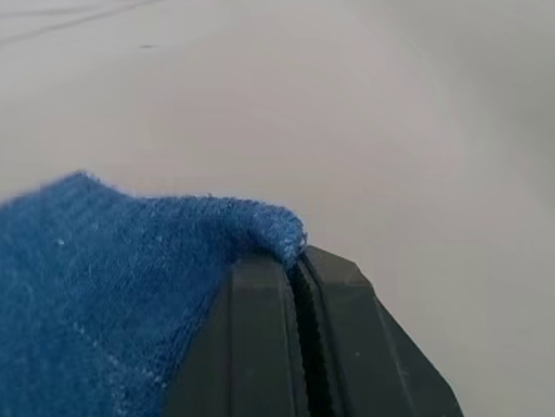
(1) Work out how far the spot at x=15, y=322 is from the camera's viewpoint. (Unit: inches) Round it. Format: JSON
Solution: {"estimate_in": 4}
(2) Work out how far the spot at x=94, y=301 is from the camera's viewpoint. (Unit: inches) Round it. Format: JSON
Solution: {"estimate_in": 4}
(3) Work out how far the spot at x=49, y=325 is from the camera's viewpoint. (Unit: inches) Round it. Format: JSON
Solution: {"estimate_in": 4}
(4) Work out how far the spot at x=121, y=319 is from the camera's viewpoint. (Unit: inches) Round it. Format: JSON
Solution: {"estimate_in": 4}
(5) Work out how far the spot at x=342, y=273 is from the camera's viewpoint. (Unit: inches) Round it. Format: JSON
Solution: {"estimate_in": 3}
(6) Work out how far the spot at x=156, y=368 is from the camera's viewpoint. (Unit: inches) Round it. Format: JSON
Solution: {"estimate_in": 4}
